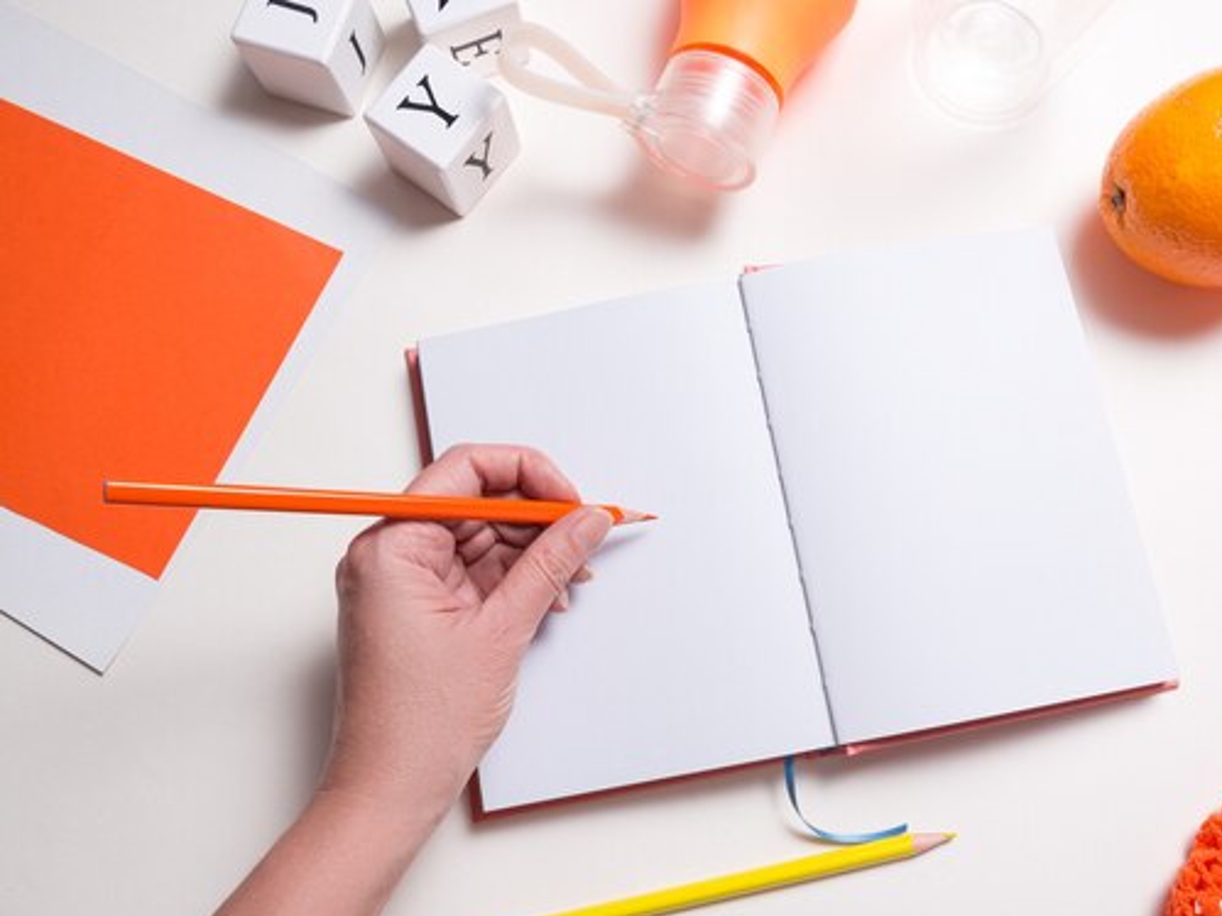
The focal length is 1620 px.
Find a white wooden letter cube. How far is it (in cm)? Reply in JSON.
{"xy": [444, 128], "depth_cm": 57.8}
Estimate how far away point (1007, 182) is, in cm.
61.6
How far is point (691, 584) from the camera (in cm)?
57.1
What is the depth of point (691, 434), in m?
0.581
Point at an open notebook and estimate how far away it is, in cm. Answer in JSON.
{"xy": [814, 513], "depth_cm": 57.3}
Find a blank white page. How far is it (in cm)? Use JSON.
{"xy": [664, 581], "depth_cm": 57.2}
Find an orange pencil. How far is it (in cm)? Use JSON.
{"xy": [353, 500], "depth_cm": 52.3}
